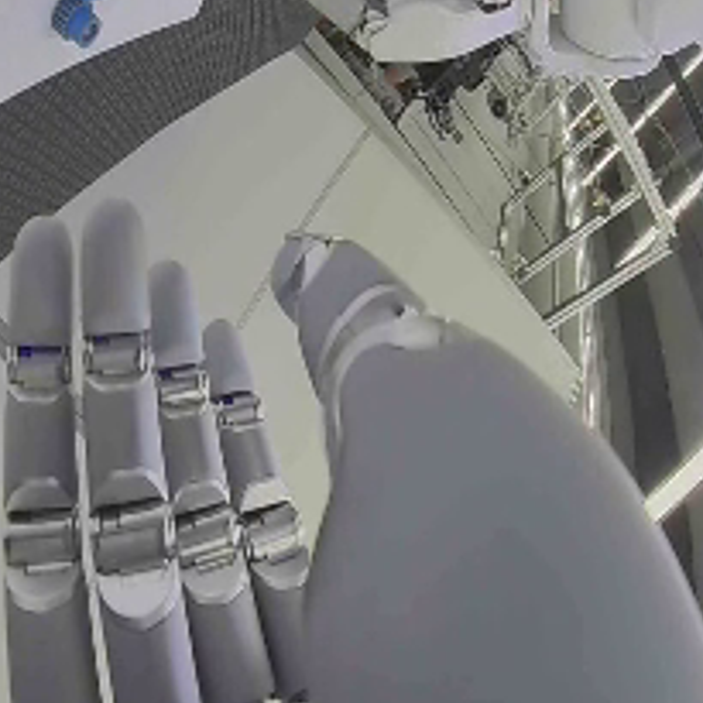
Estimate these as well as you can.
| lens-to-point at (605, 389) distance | 221.3 centimeters |
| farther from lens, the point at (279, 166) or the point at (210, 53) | The point at (279, 166) |
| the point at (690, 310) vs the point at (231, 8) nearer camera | The point at (231, 8) |
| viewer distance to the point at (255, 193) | 97.8 centimeters |
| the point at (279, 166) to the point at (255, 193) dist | 8.0 centimeters |
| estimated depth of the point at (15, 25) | 17.4 centimeters |
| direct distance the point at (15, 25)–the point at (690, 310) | 276.2 centimeters |
